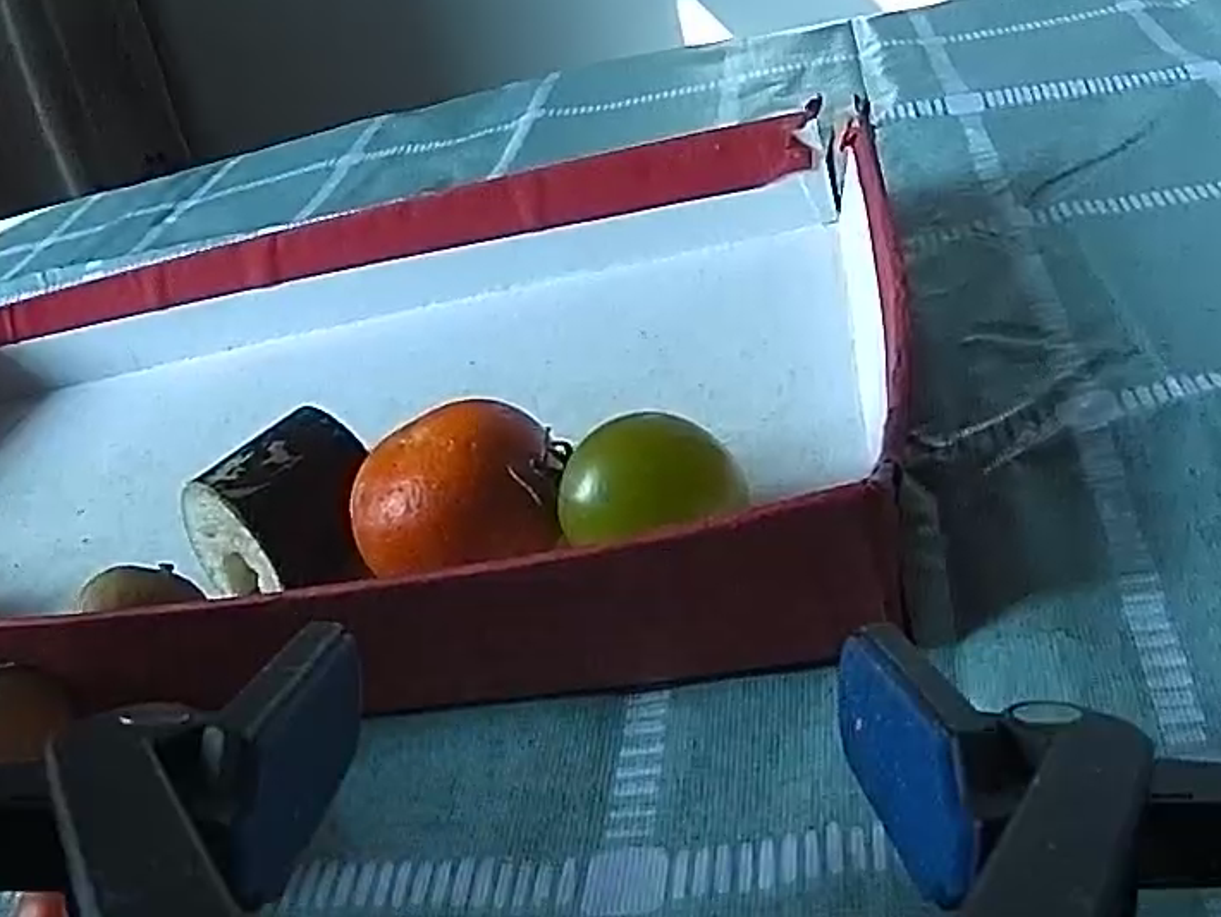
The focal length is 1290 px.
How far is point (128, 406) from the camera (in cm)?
38.7
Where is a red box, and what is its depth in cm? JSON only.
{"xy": [724, 272], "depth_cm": 35.8}
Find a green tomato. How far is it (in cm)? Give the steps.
Pixel: (638, 473)
Edge pixels: (560, 492), (727, 452)
Apparent size = sqrt((727 - 560)**2 + (492 - 452)**2) = 172 px
Physical size ~ 3.1 cm
Depth = focal length * physical size / apparent size = 1290 * 3.1 / 172 = 23.2 cm
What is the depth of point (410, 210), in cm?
38.9
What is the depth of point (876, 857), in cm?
17.4
